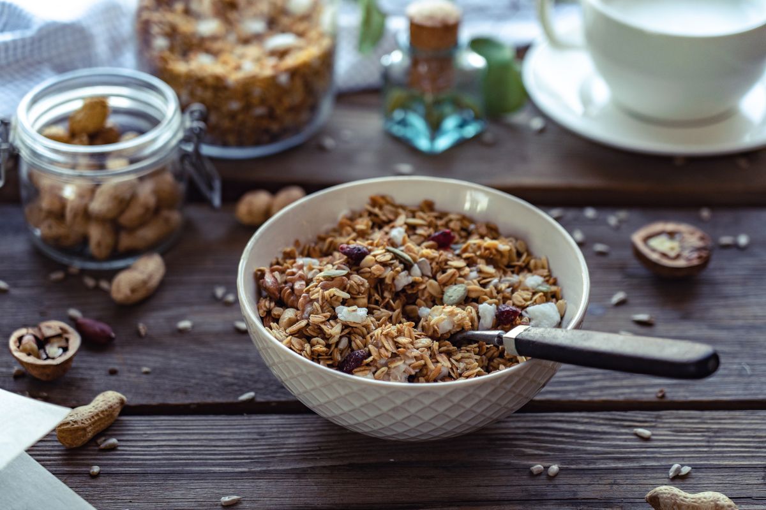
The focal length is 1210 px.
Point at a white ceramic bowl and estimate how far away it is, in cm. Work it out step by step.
Position in the image: (405, 397)
Endpoints: (252, 336), (586, 292)
Size in the image = sqrt((586 - 252)**2 + (336 - 292)**2) = 337 px
Actual size ~ 14.7 cm
Distance = focal length * actual size / size in the image = 1210 * 14.7 / 337 = 52.8 cm
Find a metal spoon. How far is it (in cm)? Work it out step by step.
Position in the image: (604, 351)
Endpoints: (449, 337), (716, 363)
Size in the image = sqrt((716 - 449)**2 + (363 - 337)**2) = 268 px
Actual size ~ 10.6 cm
Distance = focal length * actual size / size in the image = 1210 * 10.6 / 268 = 47.9 cm
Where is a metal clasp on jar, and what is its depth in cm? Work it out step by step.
Position in the image: (196, 157)
Endpoints: (189, 104), (216, 208)
Size in the image = sqrt((216 - 189)**2 + (208 - 104)**2) = 107 px
Actual size ~ 6.0 cm
Distance = focal length * actual size / size in the image = 1210 * 6.0 / 107 = 67.9 cm
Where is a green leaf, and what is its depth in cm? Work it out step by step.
Position in the image: (500, 76)
Endpoints: (489, 38), (509, 112)
Size in the image = sqrt((509 - 489)**2 + (112 - 38)**2) = 77 px
Actual size ~ 4.8 cm
Distance = focal length * actual size / size in the image = 1210 * 4.8 / 77 = 75.4 cm
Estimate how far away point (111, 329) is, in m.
0.623
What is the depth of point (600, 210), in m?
0.712
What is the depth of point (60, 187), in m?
0.645
